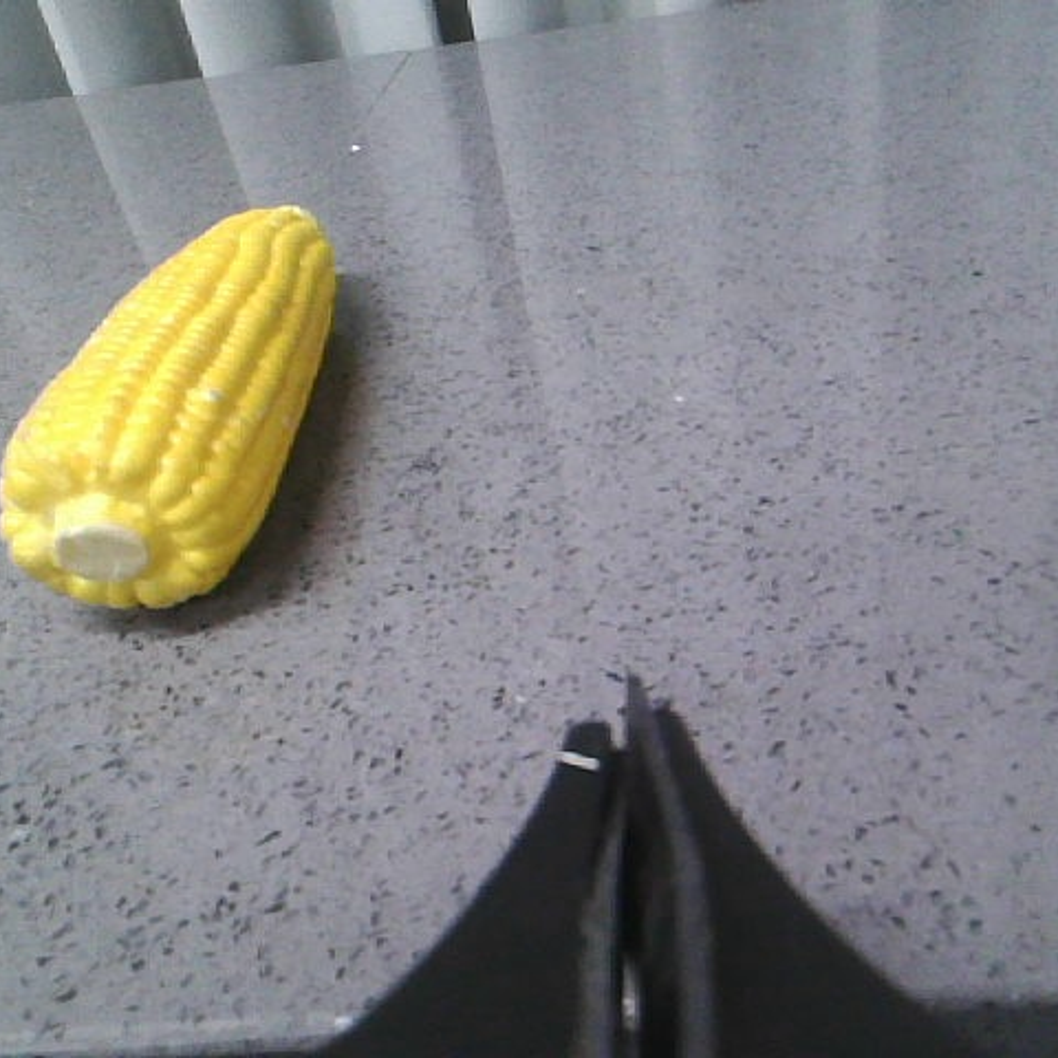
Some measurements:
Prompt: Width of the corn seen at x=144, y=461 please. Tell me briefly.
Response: About 5.1 centimetres, judging by the image.

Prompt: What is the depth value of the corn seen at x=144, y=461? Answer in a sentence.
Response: I'd estimate 20.9 centimetres.

